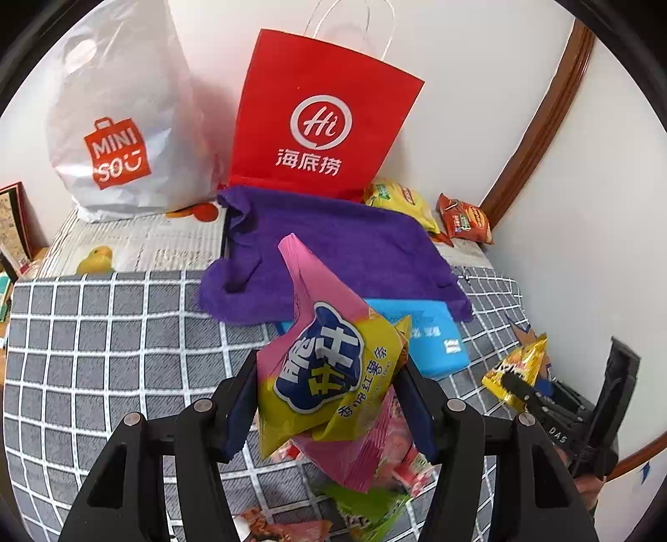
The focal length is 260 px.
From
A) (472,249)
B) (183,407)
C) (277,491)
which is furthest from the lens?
(472,249)

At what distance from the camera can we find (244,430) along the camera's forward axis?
76 millimetres

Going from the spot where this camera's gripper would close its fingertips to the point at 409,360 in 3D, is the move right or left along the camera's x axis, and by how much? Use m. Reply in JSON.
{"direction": "right", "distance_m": 0.033}

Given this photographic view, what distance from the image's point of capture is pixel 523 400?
0.185 metres

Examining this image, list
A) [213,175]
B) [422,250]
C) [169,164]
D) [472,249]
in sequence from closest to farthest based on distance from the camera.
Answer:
[169,164] < [213,175] < [422,250] < [472,249]

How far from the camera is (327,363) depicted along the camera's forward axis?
85mm

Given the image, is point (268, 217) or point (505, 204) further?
point (505, 204)

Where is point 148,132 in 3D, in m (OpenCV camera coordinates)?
(-0.206, -0.179, 0.196)

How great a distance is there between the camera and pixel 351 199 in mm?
406

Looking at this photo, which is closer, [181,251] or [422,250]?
[181,251]

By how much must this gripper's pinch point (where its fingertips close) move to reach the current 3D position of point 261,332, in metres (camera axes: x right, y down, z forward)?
(-0.067, 0.008, 0.119)

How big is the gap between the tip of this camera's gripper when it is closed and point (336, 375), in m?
0.046

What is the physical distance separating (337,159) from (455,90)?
33.9 cm

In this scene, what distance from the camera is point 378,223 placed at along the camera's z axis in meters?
0.433

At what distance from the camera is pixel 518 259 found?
22.83 inches

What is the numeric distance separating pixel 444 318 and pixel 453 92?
1.560ft

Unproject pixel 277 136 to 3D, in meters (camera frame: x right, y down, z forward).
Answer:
(-0.070, -0.209, 0.299)

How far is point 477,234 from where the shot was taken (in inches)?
22.67

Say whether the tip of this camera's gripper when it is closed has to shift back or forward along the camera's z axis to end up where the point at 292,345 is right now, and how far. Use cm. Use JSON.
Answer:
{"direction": "back", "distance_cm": 3.8}

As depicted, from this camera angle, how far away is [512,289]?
51.9cm

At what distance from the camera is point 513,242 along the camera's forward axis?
591mm

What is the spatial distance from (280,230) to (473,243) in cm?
51.2

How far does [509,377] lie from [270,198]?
39.1cm

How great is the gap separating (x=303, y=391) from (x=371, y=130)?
0.355 m

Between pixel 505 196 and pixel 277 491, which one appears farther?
pixel 505 196

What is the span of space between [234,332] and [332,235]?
21.7 centimetres

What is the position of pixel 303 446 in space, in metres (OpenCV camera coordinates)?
(-0.011, 0.068, 0.096)
